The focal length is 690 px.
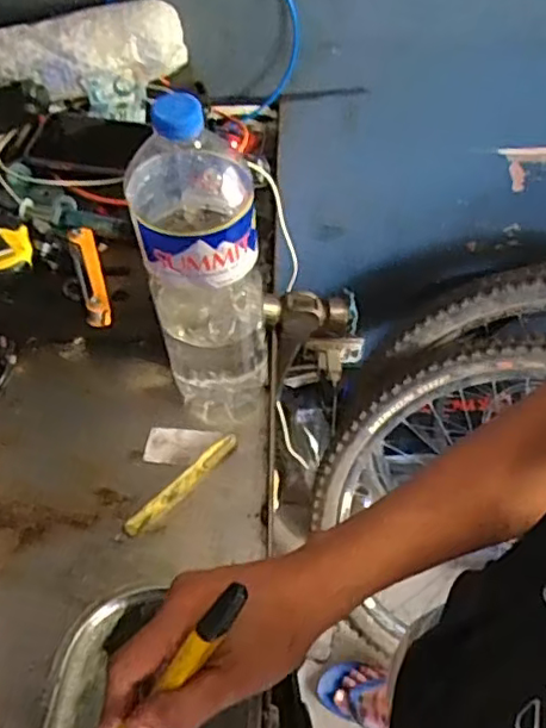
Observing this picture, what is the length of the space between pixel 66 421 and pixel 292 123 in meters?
0.52

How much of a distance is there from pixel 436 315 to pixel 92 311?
23.55 inches

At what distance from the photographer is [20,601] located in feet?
1.90

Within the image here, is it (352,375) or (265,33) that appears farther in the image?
(352,375)

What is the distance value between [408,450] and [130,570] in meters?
1.06

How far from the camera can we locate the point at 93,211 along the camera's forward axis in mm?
738

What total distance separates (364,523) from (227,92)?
65.3 cm

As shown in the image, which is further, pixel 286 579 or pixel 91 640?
pixel 91 640

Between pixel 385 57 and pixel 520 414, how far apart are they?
60.5 cm

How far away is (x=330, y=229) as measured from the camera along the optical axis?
3.580 feet

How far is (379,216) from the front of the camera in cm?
107.2

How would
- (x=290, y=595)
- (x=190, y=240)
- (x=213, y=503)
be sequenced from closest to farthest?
(x=290, y=595)
(x=190, y=240)
(x=213, y=503)

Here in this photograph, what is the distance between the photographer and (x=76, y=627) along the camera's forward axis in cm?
53.4

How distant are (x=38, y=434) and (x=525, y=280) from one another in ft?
2.37

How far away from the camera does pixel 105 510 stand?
61.8 centimetres

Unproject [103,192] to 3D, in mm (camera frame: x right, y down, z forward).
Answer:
(-177, -180, 741)

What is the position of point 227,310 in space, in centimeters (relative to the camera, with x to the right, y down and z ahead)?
(-4.2, -5.0, 65.4)

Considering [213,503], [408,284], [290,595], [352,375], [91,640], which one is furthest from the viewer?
[352,375]

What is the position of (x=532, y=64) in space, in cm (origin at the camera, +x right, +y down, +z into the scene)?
(31.7, -36.5, 82.4)

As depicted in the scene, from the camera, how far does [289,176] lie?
1012 millimetres

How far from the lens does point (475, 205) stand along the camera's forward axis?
1.05m

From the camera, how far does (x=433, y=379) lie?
1.07 metres

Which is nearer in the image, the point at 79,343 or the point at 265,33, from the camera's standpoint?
the point at 79,343
